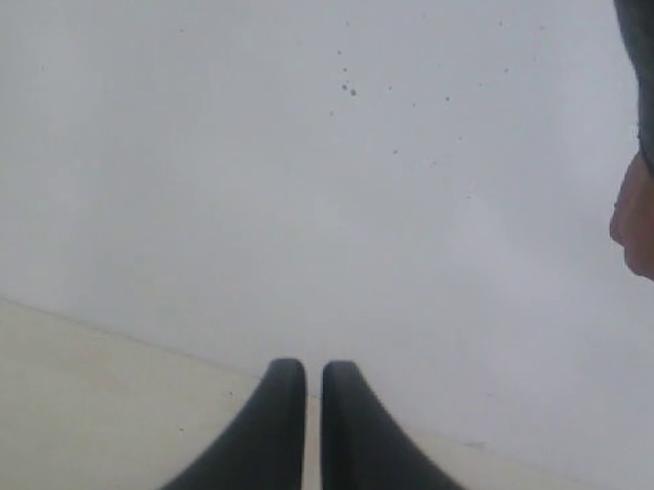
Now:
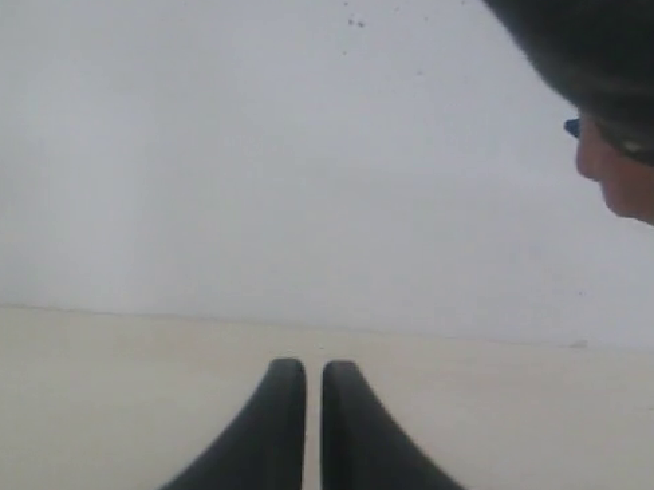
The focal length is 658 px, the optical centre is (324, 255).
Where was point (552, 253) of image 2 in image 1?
[479, 358]
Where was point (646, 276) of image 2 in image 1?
[559, 398]
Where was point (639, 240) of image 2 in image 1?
[559, 363]
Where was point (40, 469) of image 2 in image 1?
out of view
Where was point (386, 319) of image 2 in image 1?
hidden
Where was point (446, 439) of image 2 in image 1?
out of view
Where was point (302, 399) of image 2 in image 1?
on the gripper
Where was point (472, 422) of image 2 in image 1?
out of view
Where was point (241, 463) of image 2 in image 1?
on the gripper
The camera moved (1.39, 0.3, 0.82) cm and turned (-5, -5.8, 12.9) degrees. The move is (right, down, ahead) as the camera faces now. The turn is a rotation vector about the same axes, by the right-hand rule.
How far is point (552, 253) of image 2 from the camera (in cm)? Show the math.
Match in image 1: (479, 358)
Lens distortion: small
Without the rotation = (479, 358) rotated by (5, 5.8, -12.9) degrees = (563, 257)
Disparity in x = 563 - 552 = 11 px
Pixels from centre = 563 - 324 = 239 px
Depth = (focal length × move right - pixels from centre × move ahead) / disparity = (658 × 1.39 - 239 × 0.82) / 11 = (914.62 - 195.98) / 11 = 718.64 / 11 = 65.3 cm
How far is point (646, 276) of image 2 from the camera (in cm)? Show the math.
Match in image 1: (559, 398)
Lens distortion: small
Without the rotation = (559, 398) rotated by (5, 5.8, -12.9) degrees = (654, 279)
Disparity in x = 654 - 646 = 8 px, too small to triangulate
Depth ≈ 66.5 cm
